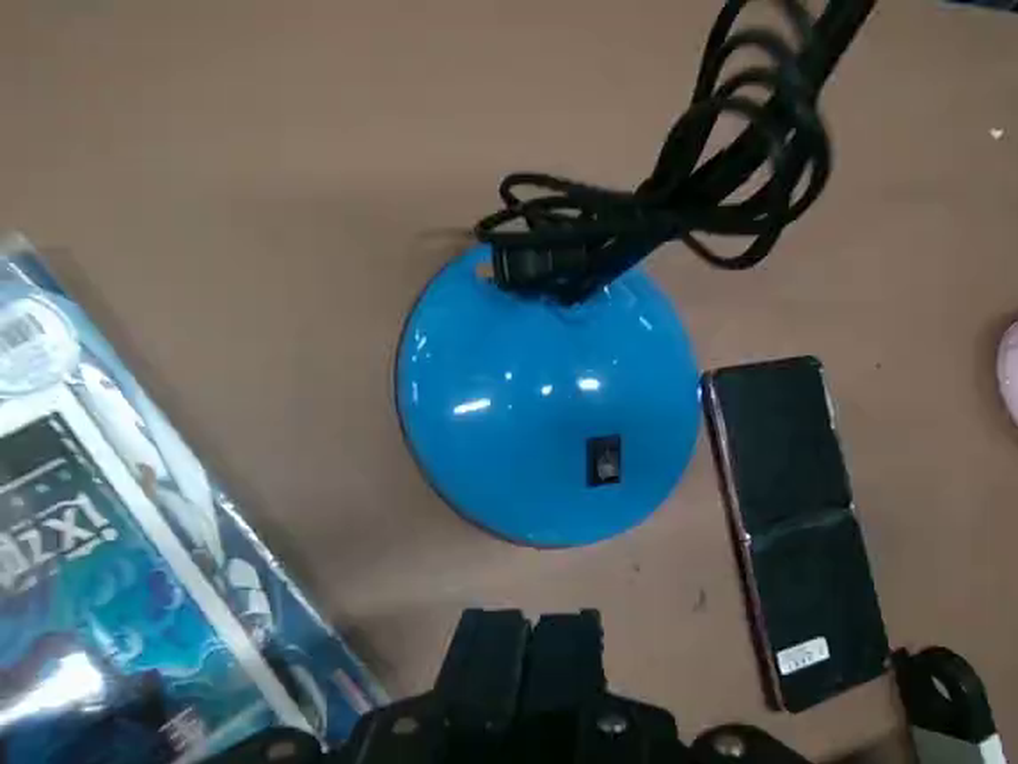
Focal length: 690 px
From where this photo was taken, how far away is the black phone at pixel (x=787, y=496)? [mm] 342
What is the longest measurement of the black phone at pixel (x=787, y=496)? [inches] 6.5
